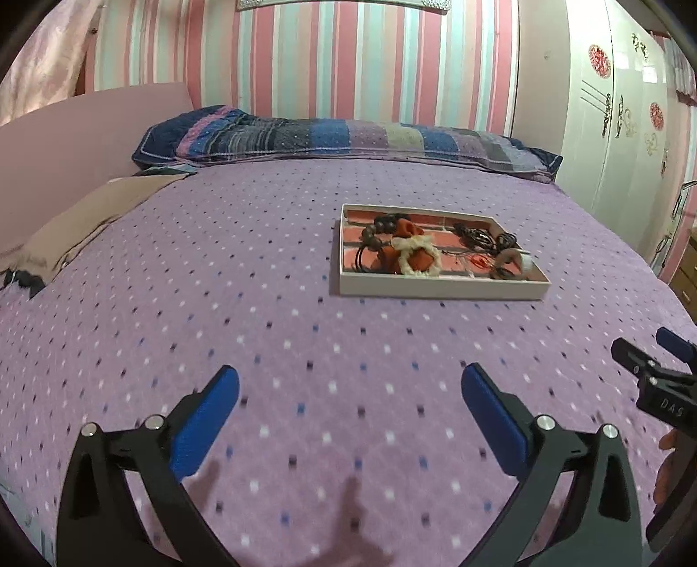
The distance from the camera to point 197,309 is 30.8cm.
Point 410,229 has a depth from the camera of 40.8cm.
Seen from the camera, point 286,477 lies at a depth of 16.6cm.
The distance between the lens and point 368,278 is 33.1cm.
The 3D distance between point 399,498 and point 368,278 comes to 24.4cm.
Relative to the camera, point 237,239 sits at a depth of 46.9cm.
